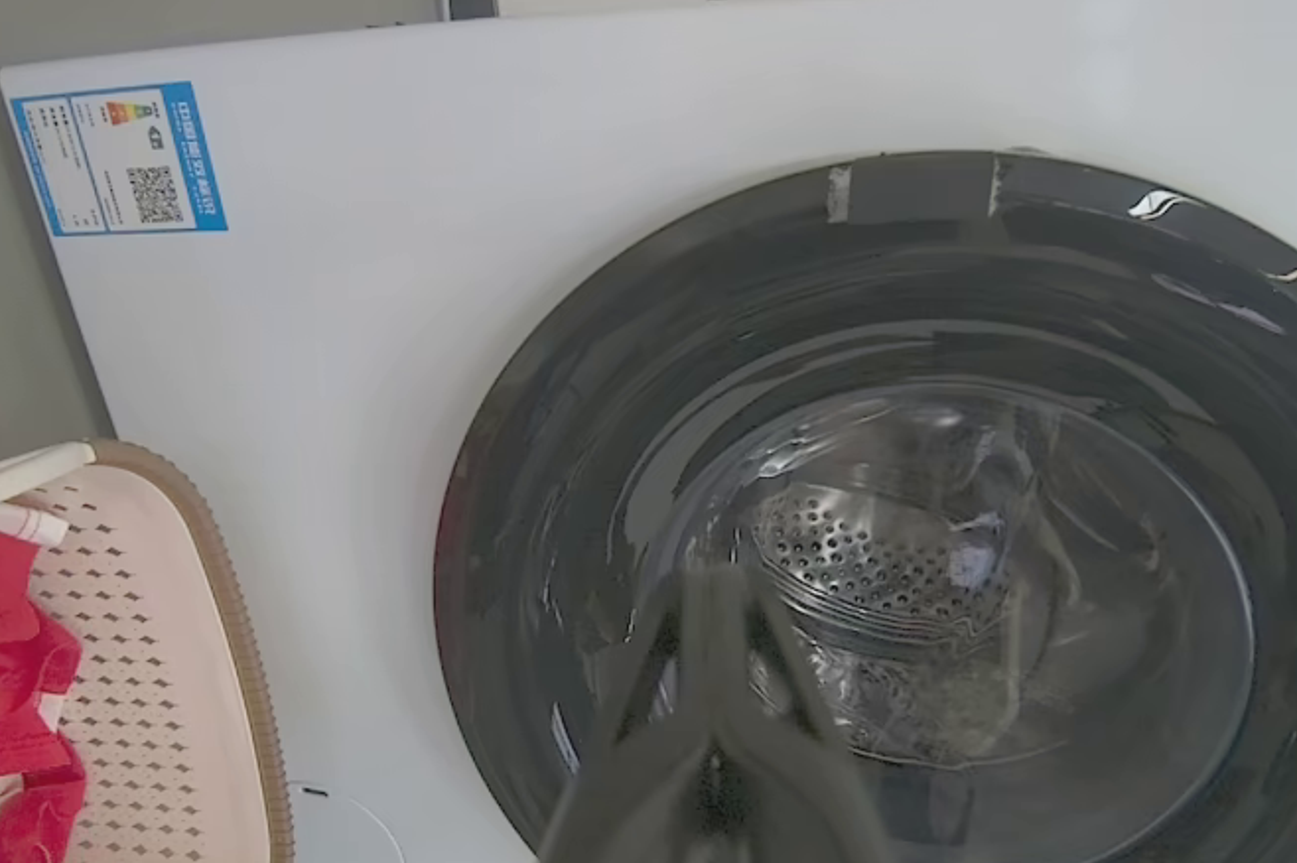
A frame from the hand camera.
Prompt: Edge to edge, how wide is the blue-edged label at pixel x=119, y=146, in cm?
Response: 6.2 centimeters.

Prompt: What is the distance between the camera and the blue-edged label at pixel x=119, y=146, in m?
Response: 0.434 meters.

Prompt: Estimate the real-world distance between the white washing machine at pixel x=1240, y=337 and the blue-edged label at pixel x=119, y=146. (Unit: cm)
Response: 49.5 centimeters.

